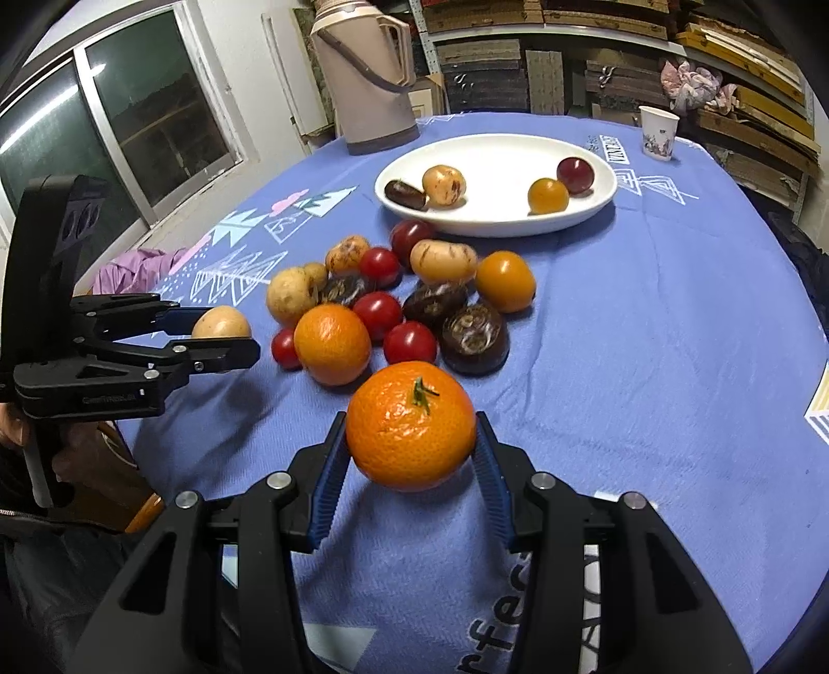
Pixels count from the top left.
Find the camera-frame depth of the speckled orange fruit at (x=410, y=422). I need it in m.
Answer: 0.09
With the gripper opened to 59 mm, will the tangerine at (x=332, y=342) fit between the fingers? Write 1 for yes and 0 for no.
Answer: 1
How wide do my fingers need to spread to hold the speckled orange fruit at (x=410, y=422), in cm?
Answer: 4
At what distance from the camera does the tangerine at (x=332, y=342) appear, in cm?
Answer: 16
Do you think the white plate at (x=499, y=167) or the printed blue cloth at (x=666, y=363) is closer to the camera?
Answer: printed blue cloth
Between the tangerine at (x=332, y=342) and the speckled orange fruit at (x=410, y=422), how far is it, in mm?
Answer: 86
